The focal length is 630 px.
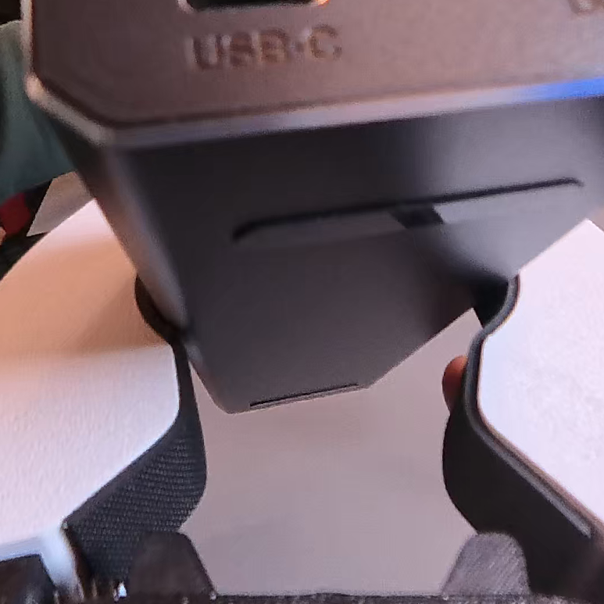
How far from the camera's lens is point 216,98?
0.109 ft

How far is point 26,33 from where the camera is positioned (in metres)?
0.034

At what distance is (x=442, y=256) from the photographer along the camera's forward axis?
0.217 feet

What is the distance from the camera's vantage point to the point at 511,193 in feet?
0.169

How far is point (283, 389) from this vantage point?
0.125m

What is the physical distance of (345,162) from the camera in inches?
1.55

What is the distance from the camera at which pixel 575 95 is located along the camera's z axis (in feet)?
0.117
